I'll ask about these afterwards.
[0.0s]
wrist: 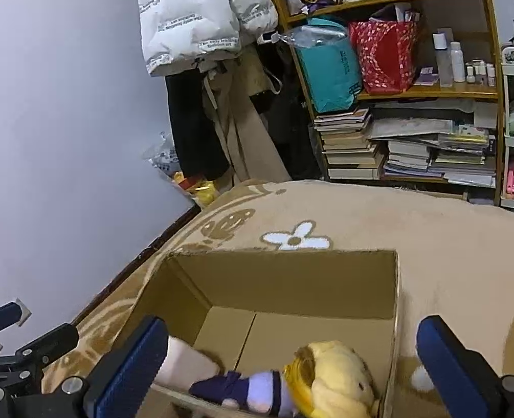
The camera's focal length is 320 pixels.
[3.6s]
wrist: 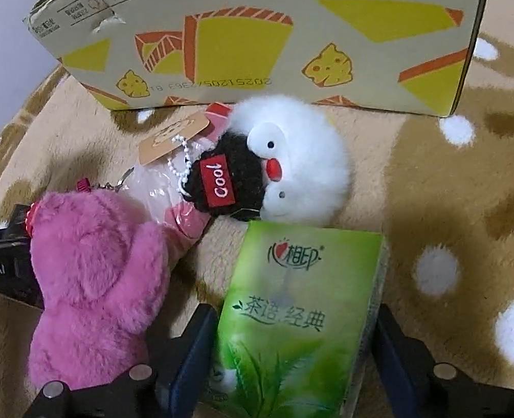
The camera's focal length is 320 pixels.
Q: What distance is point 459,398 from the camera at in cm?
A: 5.4
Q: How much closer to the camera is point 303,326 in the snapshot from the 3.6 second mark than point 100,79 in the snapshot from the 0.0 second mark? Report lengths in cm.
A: 99.8
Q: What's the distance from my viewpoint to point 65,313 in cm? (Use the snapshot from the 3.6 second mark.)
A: 10.0
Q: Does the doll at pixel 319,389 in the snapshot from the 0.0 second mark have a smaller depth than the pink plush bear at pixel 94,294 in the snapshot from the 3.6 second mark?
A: no
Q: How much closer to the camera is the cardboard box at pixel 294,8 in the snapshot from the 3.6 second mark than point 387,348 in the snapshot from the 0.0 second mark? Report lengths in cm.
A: 15.9
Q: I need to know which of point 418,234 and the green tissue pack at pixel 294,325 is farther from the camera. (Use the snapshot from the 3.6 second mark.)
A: point 418,234
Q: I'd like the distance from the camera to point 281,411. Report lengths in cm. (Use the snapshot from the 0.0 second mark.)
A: 20.8
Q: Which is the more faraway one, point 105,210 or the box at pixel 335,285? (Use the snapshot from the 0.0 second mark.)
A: point 105,210
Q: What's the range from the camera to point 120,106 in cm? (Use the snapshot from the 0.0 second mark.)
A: 117.2
